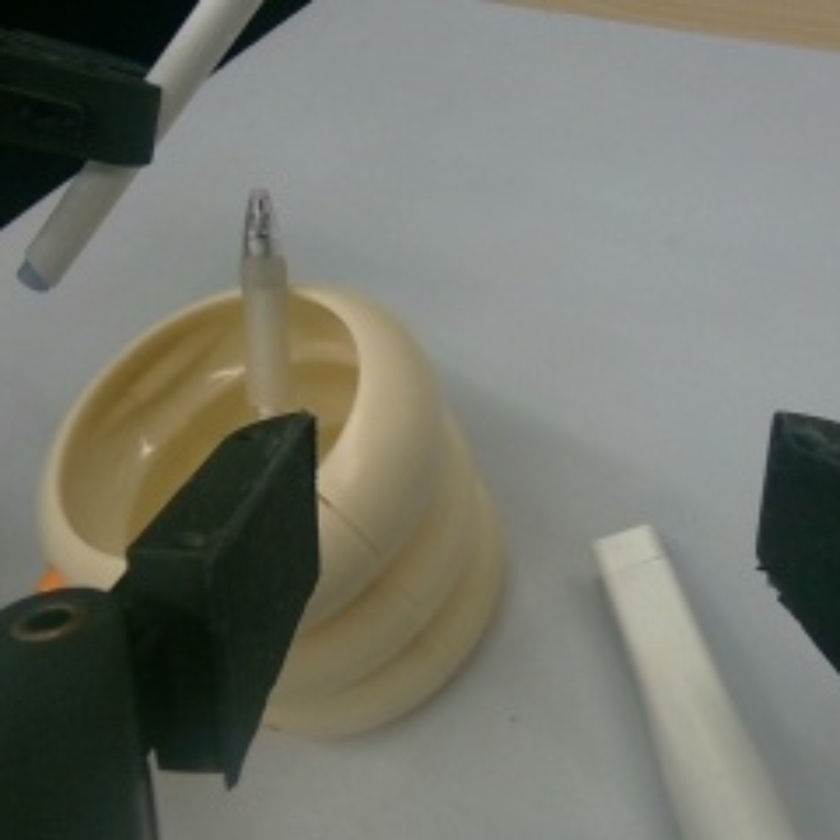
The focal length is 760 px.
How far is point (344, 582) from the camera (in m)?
0.16
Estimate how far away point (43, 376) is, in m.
0.37
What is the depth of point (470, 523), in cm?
20.4
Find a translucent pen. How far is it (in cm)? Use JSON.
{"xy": [264, 316], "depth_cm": 18.8}
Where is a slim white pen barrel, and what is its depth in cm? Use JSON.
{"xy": [113, 194], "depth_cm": 22.5}
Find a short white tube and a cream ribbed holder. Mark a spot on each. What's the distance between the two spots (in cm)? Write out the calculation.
Short white tube: at (684, 698), depth ~ 18.7 cm
Cream ribbed holder: at (390, 512), depth ~ 16.2 cm
Gap across the image ~ 8.5 cm
Depth gap = 18.7 - 16.2 = 2.5 cm
Straight-line distance = sqrt(gap across the image**2 + depth gap**2) = sqrt(8.5**2 + 2.5**2) = 8.9 cm
